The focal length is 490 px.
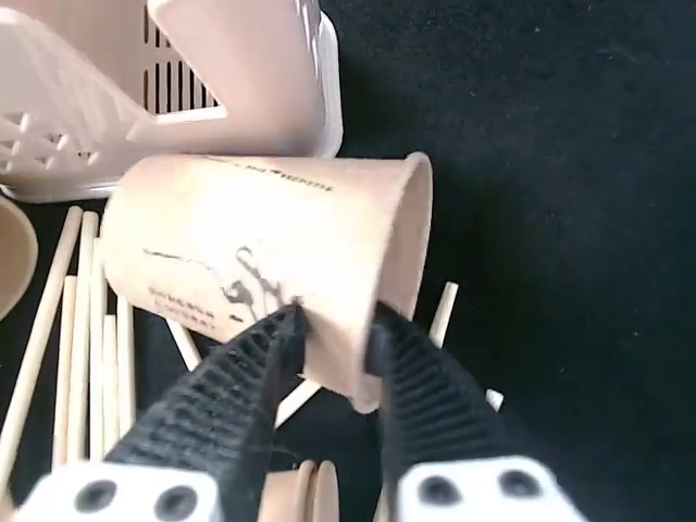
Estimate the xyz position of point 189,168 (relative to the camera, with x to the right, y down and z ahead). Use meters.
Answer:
(-0.049, -0.027, 0.158)

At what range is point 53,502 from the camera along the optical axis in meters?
0.073

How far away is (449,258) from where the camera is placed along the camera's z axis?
177 mm

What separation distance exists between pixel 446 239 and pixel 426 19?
86 mm

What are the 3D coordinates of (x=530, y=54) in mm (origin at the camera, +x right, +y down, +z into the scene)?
(69, -73, 183)

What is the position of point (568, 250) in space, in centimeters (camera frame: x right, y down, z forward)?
(7.8, -0.1, 17.2)

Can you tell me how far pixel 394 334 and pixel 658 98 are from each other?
137 millimetres

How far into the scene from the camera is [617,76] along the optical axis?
177mm

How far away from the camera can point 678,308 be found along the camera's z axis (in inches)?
6.51

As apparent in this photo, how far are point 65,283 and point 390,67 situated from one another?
0.497ft

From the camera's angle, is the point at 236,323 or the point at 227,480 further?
the point at 236,323

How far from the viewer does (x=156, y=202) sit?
0.156 metres

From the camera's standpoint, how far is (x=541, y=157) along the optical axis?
177mm

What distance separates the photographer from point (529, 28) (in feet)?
0.603

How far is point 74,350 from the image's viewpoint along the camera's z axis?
0.623 feet

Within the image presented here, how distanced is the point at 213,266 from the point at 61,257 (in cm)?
8.8

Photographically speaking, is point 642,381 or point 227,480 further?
point 642,381

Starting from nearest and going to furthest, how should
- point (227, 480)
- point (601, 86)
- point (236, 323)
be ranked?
point (227, 480), point (236, 323), point (601, 86)

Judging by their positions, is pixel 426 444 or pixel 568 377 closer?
pixel 426 444

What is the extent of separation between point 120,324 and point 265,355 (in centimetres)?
10.3

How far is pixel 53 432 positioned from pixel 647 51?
0.261 meters

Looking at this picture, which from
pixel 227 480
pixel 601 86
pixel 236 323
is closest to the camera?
pixel 227 480

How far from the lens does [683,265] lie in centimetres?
16.6
